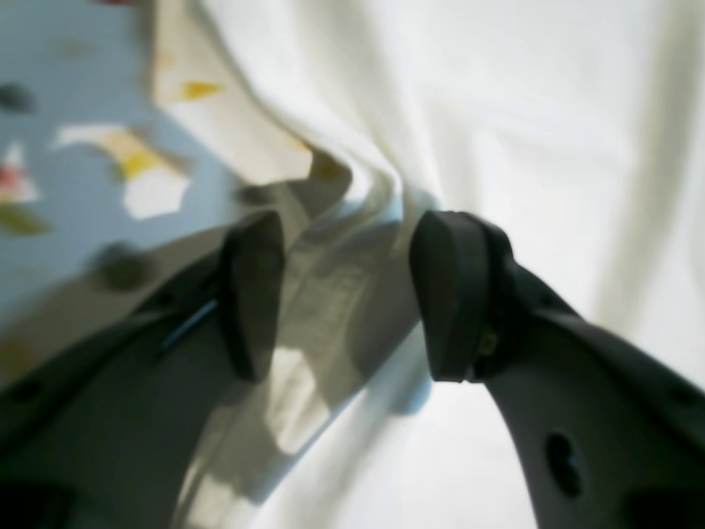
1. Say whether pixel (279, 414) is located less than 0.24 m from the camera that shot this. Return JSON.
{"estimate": true}
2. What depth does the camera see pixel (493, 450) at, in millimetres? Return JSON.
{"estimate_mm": 144}
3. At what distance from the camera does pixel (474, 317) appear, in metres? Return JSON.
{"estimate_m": 0.084}
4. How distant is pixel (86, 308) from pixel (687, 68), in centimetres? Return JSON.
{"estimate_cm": 22.0}
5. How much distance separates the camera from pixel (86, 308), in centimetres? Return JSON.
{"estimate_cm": 10.4}
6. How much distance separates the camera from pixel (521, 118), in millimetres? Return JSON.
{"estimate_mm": 131}
